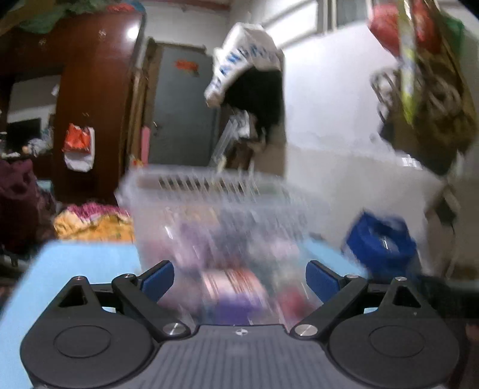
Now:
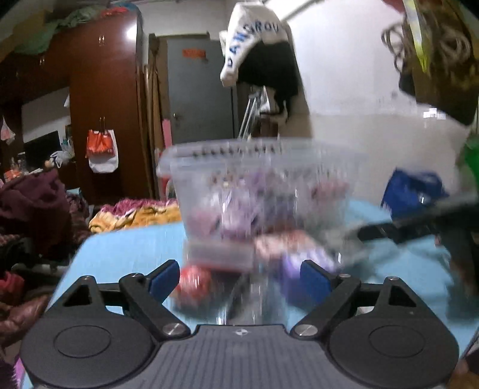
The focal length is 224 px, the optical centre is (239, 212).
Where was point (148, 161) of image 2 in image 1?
[122, 166]
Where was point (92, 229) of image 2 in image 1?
[56, 228]
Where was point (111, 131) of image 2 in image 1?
[92, 129]
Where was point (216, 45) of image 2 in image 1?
[209, 60]
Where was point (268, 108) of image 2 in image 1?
[247, 133]
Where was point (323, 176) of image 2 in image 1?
[280, 221]
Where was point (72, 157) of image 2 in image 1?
[50, 148]
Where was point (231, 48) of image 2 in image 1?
[222, 69]
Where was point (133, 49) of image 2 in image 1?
[130, 50]
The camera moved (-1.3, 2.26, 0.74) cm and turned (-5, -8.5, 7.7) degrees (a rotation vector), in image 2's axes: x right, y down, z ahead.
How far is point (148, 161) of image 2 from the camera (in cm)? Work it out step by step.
Match in image 1: (122, 166)
Lens distortion: too large to triangulate
Depth ≈ 221.7 cm
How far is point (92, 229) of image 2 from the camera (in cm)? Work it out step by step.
Match in image 1: (56, 228)
Lens distortion: too large to triangulate
Depth ≈ 94.3 cm
